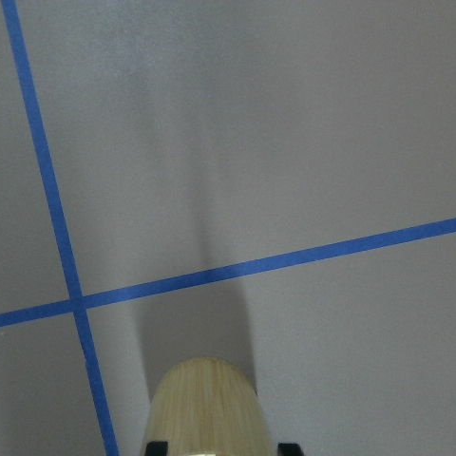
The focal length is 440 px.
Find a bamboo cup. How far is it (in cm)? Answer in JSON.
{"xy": [205, 412], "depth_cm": 24.9}
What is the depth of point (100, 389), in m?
0.340
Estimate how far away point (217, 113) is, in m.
0.320
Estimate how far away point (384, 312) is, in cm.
32.9
